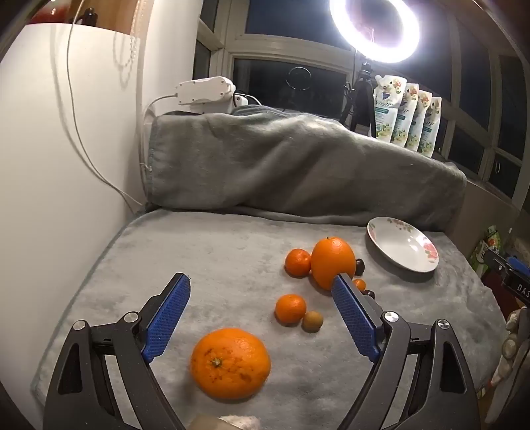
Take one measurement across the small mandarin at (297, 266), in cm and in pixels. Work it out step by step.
Real span ~ 4.4 cm
Endpoints: (297, 248), (297, 278)
Span in pixels = 278 - 248 = 30 px
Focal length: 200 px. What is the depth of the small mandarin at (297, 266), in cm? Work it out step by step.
Depth = focal length * real span / span in pixels = 200 * 4.4 / 30 = 29.3 cm
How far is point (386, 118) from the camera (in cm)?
45.5
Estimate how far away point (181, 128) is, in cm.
34.1
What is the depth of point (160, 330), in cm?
7.1
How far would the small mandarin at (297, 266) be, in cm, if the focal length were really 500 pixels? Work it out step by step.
Depth = focal length * real span / span in pixels = 500 * 4.4 / 30 = 73.3 cm
